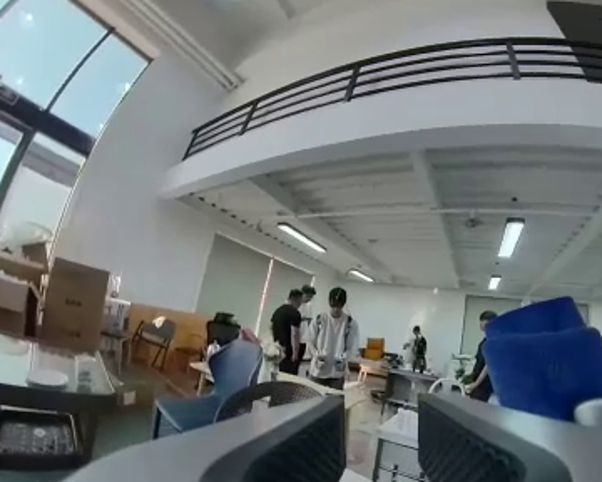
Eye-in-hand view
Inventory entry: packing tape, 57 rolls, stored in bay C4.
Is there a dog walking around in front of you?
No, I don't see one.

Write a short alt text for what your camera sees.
People stand among chairs and tables in a high-ceilinged white room.

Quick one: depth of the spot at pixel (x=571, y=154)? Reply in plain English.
Approximately 124 centimeters.

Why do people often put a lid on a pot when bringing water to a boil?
A lid keeps heat and steam in, so the water boils sooner.

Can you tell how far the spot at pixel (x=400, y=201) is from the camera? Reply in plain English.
Maybe 292 centimeters.

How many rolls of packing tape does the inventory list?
57 rolls

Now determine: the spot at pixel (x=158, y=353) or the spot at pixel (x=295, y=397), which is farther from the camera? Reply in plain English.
The spot at pixel (x=158, y=353) is the farther one.

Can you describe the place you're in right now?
I'm in a bright indoor space with white walls, tall windows on the left and an upper level overhead. Several people are standing further back among tables and chairs, and there are cardboard boxes on the left.

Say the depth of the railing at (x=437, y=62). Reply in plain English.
The depth is 189 centimeters.

